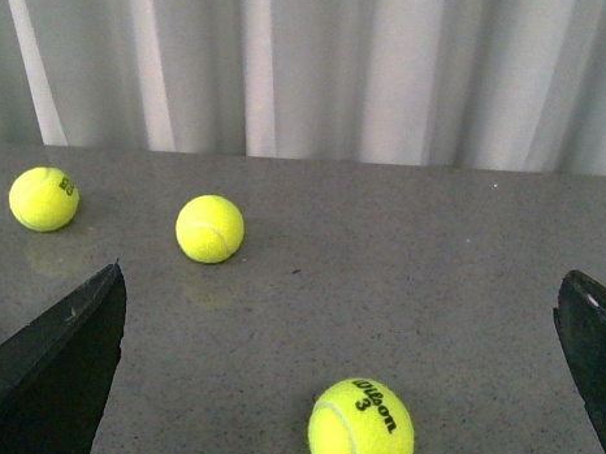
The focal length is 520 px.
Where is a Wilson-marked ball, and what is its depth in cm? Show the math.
Pixel: (360, 424)
Opposite edges: (308, 425), (412, 425)
Apparent span = 412 − 308 = 104 px
Physical span ≈ 6.6 cm
Depth = focal length × physical span ÷ apparent span = 520 × 6.6 ÷ 104 = 33.0 cm
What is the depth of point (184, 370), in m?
0.416
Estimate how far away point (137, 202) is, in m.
0.618
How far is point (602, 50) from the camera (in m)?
0.641
